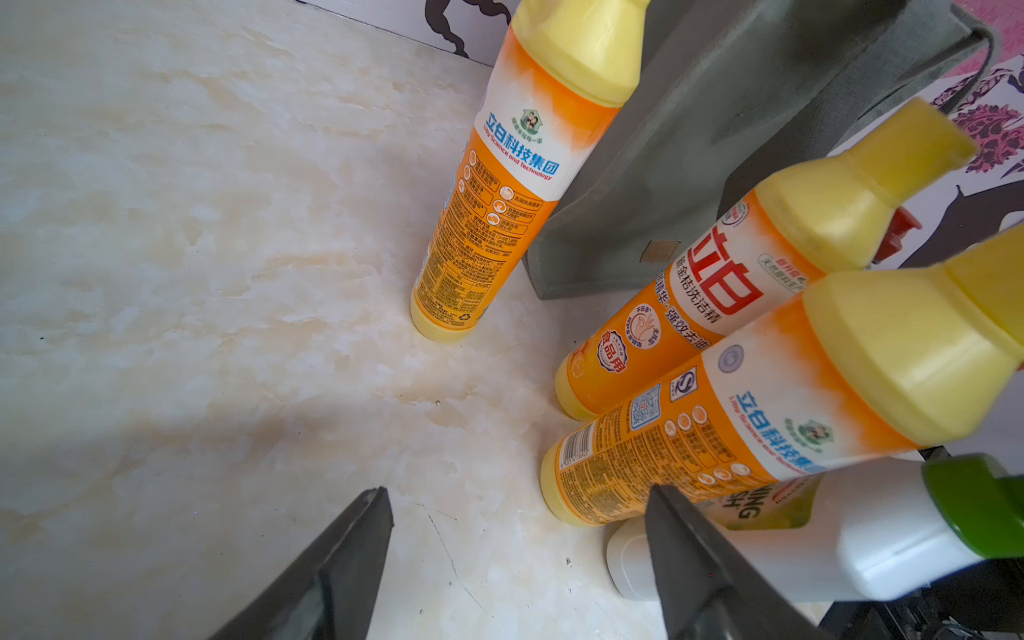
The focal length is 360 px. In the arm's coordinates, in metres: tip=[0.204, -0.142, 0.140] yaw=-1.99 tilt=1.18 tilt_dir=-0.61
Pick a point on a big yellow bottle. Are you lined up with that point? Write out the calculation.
Big yellow bottle: pixel (872, 369)
Spot straight below the gripper: (415, 559)
Gap right in the image ~ 0.082 m
Gap up in the image ~ 0.029 m
Image right, in the arm's axes = (cos(yaw), sin(yaw)) = (cos(-1.99), sin(-1.99)) = (-0.407, -0.913)
Image up, in the arm's axes = (-sin(yaw), cos(yaw)) = (0.913, -0.407)
Move = gap right * image right + gap up * image up = 0.082 * (-0.407, -0.913) + 0.029 * (0.913, -0.407) = (-0.007, -0.087) m
New position = tip + move = (0.204, -0.142) + (-0.007, -0.087) = (0.197, -0.229) m
Distance to move = sqrt((-0.007)**2 + (-0.087)**2) = 0.087 m
Lined up (within 0.02 m)? 0.087 >= 0.02, so no
